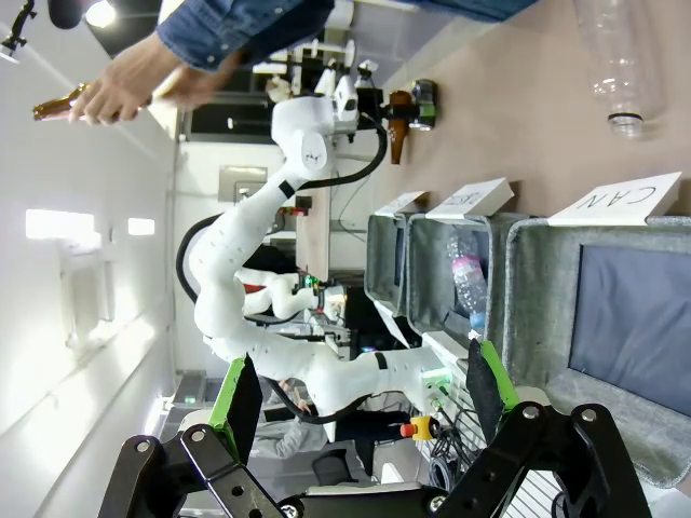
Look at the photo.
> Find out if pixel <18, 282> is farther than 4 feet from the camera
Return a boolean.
True
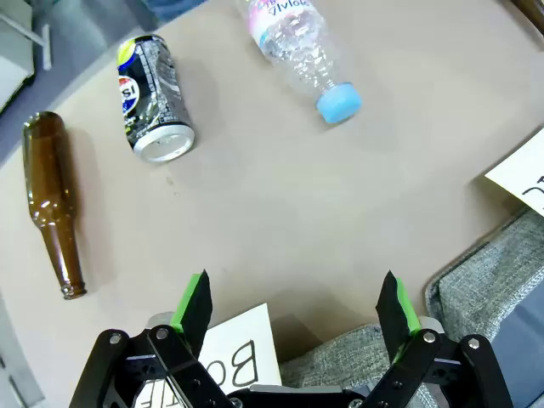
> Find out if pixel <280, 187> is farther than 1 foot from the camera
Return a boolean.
False
